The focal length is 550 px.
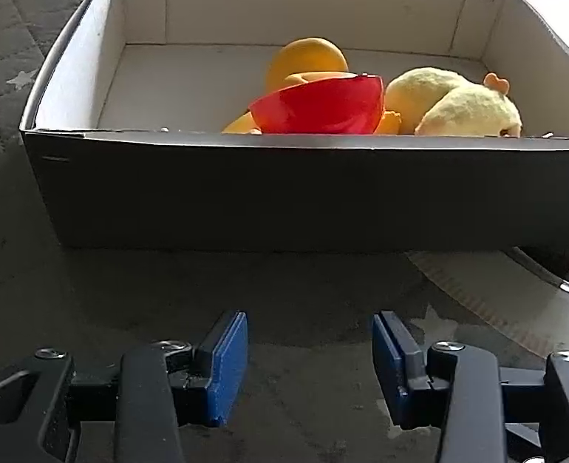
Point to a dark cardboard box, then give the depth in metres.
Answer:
[330,196], 0.226 metres

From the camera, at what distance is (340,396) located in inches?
8.33

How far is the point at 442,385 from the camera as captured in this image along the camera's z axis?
10.2cm

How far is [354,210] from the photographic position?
234mm

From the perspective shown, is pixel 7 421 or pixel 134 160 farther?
pixel 134 160

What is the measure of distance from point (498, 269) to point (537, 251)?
0.101ft

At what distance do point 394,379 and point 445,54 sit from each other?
0.335 meters

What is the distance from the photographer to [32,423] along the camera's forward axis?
0.072m

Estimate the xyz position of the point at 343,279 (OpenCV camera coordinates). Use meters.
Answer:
(0.027, 0.022, 0.252)

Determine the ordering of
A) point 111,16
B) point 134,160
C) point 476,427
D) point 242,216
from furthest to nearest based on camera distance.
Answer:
point 111,16 → point 242,216 → point 134,160 → point 476,427

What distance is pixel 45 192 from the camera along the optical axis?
219mm

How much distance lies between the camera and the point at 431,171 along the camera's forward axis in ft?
0.718

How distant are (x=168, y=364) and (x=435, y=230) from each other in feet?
0.579

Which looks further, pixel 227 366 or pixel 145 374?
pixel 227 366

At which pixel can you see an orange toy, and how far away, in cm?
(308, 63), 29.1 cm

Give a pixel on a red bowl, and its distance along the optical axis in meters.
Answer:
(319, 107), 0.211 meters

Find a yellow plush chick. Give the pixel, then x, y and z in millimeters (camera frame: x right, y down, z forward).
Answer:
(463, 107), at (86, -59, 248)

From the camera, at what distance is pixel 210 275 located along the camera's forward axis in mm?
248

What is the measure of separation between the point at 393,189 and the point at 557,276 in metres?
0.111

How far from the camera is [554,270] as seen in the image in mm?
263

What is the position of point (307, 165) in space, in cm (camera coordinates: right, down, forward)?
(0.9, -2.6, 21.1)
